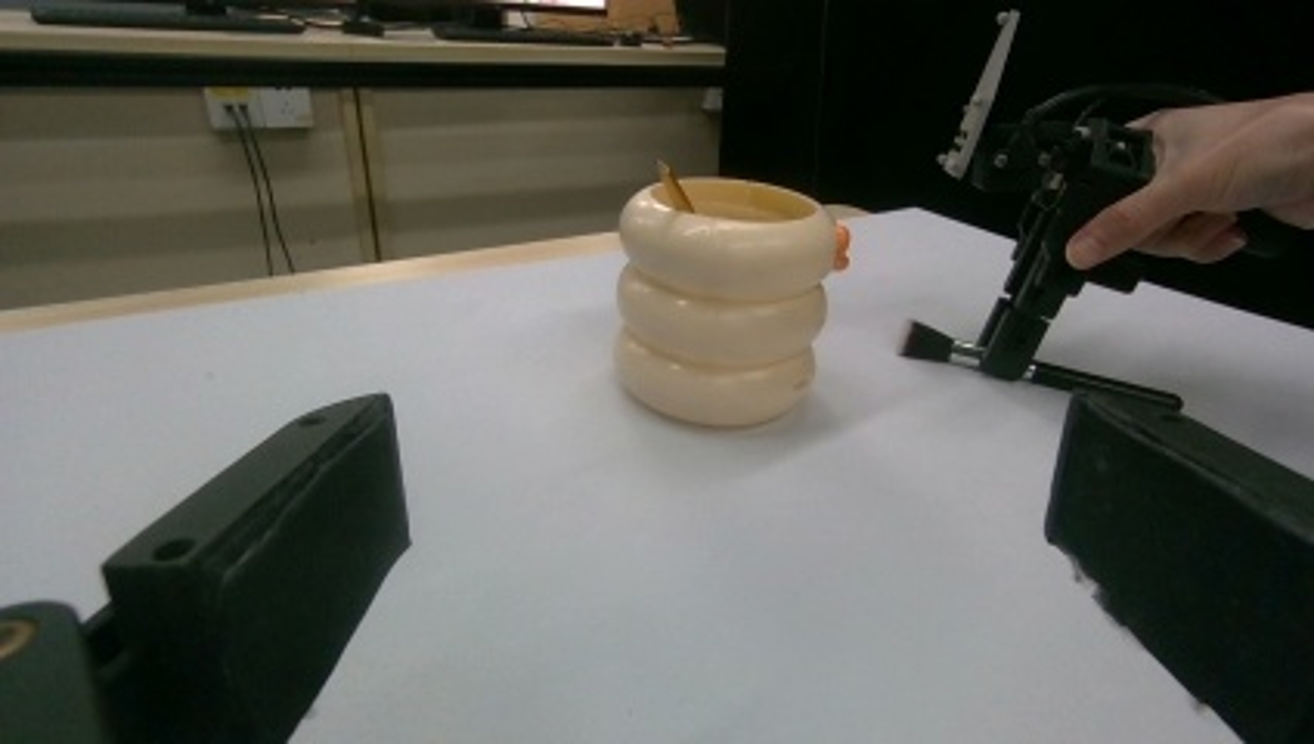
Does the cup have a width larger than 200mm? Yes or no?
Answer: no
Camera-wise, the cup or the brush, which is closer?
Answer: the cup
